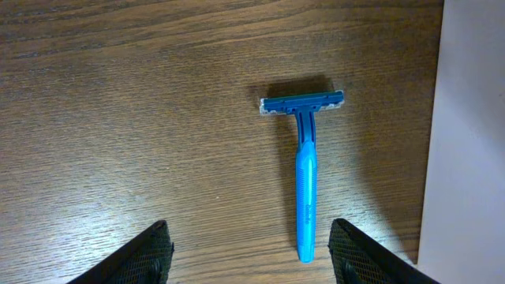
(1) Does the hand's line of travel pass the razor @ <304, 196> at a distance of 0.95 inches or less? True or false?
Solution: False.
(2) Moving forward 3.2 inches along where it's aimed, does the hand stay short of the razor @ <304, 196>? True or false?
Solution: False.
